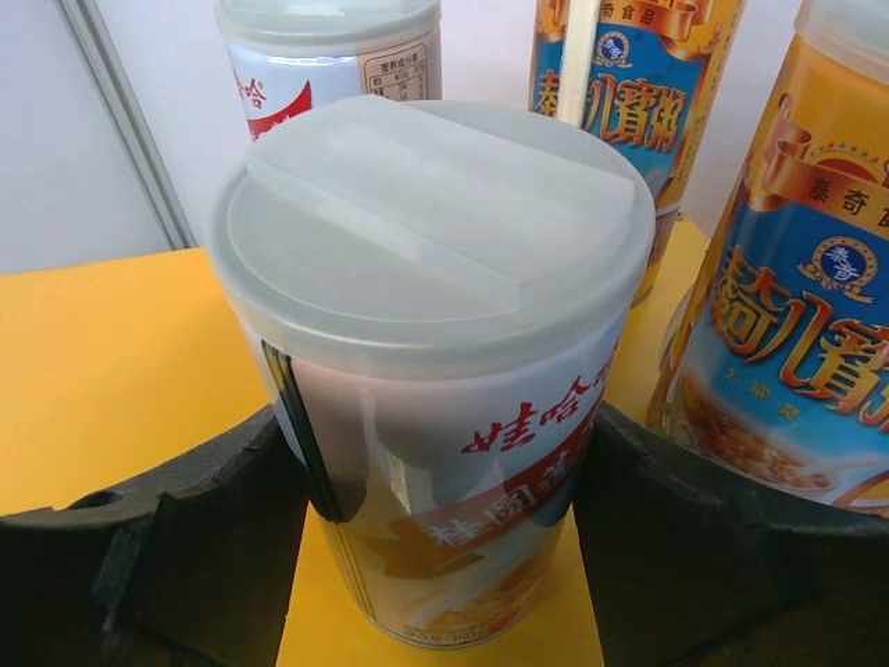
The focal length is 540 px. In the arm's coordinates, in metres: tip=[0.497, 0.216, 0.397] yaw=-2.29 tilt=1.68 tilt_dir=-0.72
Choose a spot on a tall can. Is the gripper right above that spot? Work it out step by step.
Tall can: at (661, 49)
Where the gripper would land: (442, 394)
Offset right in the image: about 0.067 m
Offset up in the image: about 0.077 m
Image right, in the arm's axes = (cos(yaw), sin(yaw)) = (cos(-2.29), sin(-2.29)) = (-0.659, -0.752)
Image up, in the arm's axes = (-sin(yaw), cos(yaw)) = (0.752, -0.659)
Move = offset right * image right + offset up * image up = 0.067 * (-0.659, -0.752) + 0.077 * (0.752, -0.659) = (0.014, -0.101) m
Goal = tip + move = (0.497, 0.216) + (0.014, -0.101) = (0.511, 0.115) m
Length of the move = sqrt(0.014^2 + (-0.101)^2) = 0.102 m
Lined up (within 0.02 m)? 0.102 >= 0.02, so no
